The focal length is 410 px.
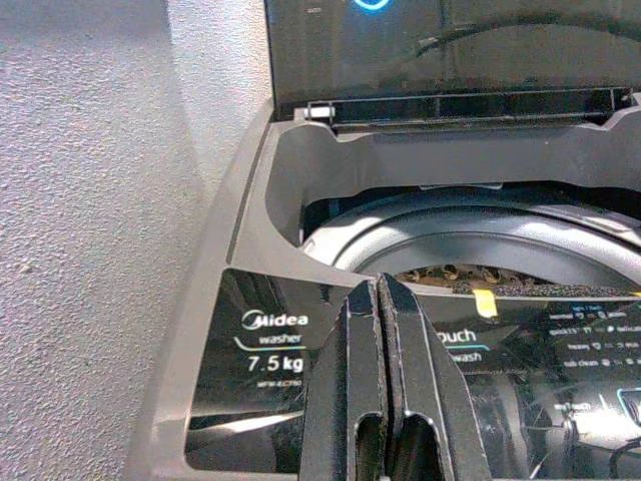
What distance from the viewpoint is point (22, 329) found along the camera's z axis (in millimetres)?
268

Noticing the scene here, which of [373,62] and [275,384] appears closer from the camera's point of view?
[275,384]

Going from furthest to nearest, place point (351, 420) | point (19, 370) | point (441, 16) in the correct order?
point (441, 16), point (19, 370), point (351, 420)

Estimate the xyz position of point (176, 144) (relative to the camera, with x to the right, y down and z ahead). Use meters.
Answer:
(-0.196, -0.126, 0.542)

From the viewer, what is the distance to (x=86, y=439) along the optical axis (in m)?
0.326

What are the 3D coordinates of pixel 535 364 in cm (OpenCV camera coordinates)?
(7.6, 4.5, 14.6)

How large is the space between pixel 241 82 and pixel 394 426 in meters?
0.615

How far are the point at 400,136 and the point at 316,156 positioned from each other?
0.309ft

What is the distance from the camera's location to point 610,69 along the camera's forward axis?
0.447 meters

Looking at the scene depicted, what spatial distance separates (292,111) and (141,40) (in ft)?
0.623

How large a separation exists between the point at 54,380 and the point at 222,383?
0.234 metres

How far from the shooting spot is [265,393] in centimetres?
13.1

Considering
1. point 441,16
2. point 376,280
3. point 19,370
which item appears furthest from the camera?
point 441,16

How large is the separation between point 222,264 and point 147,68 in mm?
351

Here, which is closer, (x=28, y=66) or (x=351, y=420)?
(x=351, y=420)

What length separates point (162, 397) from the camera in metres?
0.132

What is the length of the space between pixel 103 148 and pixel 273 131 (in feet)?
0.516

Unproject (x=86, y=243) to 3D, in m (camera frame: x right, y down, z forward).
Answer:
(-0.196, 0.003, 0.336)

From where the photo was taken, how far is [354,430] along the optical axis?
2.48 inches

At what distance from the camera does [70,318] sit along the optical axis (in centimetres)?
31.2

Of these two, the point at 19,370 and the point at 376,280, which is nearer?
the point at 376,280

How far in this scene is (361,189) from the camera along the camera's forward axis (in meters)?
0.469

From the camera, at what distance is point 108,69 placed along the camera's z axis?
0.383 metres
